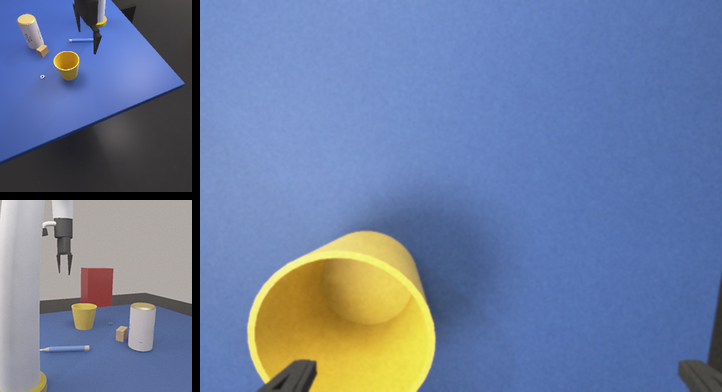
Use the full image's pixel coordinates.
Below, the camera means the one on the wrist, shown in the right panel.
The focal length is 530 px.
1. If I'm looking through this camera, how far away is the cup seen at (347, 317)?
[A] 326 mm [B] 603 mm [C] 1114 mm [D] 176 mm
A
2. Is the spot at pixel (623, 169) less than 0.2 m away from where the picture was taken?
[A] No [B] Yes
A
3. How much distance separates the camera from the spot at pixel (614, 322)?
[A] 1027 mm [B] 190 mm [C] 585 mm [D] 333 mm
D
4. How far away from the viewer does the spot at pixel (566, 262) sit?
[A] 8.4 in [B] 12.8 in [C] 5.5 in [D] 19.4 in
B
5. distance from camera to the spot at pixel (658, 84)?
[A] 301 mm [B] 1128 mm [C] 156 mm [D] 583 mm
A
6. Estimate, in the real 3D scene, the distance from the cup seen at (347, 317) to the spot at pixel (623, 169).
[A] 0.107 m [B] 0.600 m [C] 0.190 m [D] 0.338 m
C
